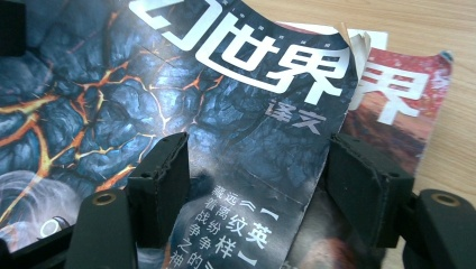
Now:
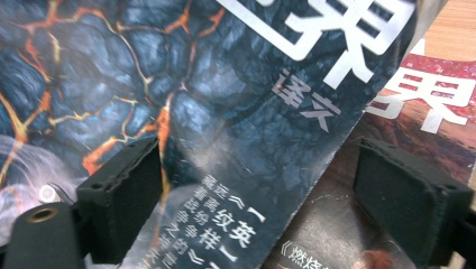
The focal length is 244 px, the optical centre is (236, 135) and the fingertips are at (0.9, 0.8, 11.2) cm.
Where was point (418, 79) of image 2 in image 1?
[378, 72]
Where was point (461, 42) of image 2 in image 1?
[422, 38]
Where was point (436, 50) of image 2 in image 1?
[397, 45]
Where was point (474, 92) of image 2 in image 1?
[425, 86]
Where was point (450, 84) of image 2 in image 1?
[406, 78]
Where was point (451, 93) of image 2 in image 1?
[407, 86]
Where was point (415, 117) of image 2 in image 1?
[374, 108]
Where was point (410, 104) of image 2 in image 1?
[369, 96]
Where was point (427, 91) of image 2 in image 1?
[385, 84]
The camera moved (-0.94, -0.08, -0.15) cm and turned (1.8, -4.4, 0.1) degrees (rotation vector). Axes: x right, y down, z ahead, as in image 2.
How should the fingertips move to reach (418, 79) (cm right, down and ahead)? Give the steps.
Same point in image 1: (378, 72)
Lens distortion: small
Corrected for the turn = (378, 72) rotated by (-1.8, 4.4, -0.1) degrees = (403, 77)
Parallax in x = 403 - 418 = -15 px
Pixels from centre = 403 - 236 = 167 px
Depth = (focal length * move right - pixels from centre * move ahead) / parallax = (244 * (-0.94) - 167 * (-0.15)) / (-15) = (-229.36 - (-25.05)) / (-15) = -204.31 / (-15) = 13.6 cm
Right of the camera = (x - centre x) * depth / focal length = (418 - 236) * 13.6 / 244 = 10.1 cm
Down from the camera = (y - centre y) * depth / focal length = (79 - 135) * 13.6 / 244 = -3.1 cm
Offset = (right, down, depth) - fingertips = (10.1, -3.1, 13.6) - (0.9, 0.8, 11.2) = (9.2, -3.9, 2.4) cm
If I closed now, would that point be between the fingertips? no
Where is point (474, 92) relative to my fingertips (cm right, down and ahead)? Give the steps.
Same point in image 1: (425, 86)
Lens distortion: small
Corrected for the turn = (425, 86) rotated by (-1.8, 4.4, -0.1) degrees = (456, 91)
Parallax in x = 456 - 474 = -18 px
Pixels from centre = 456 - 236 = 220 px
Depth = (focal length * move right - pixels from centre * move ahead) / parallax = (244 * (-0.94) - 220 * (-0.15)) / (-18) = (-229.36 - (-33)) / (-18) = -196.36 / (-18) = 10.9 cm
Right of the camera = (x - centre x) * depth / focal length = (474 - 236) * 10.9 / 244 = 10.6 cm
Down from the camera = (y - centre y) * depth / focal length = (92 - 135) * 10.9 / 244 = -1.9 cm
Offset = (right, down, depth) - fingertips = (10.6, -1.9, 10.9) - (0.9, 0.8, 11.2) = (9.7, -2.7, -0.3) cm
If I closed now, would that point be between the fingertips? no
